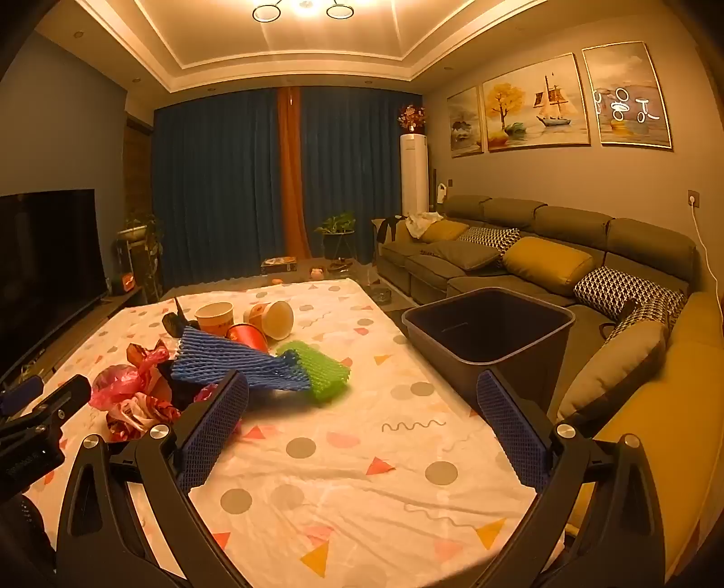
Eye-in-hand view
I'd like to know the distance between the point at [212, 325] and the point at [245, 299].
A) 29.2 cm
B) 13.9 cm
A
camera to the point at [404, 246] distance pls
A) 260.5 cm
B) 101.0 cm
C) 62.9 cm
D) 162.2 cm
A
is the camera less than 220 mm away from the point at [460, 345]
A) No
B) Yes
A
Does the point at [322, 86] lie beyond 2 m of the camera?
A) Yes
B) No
A
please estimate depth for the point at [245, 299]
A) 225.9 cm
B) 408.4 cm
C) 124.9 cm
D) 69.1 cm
D
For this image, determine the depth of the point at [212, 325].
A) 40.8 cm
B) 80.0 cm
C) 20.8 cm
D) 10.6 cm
A
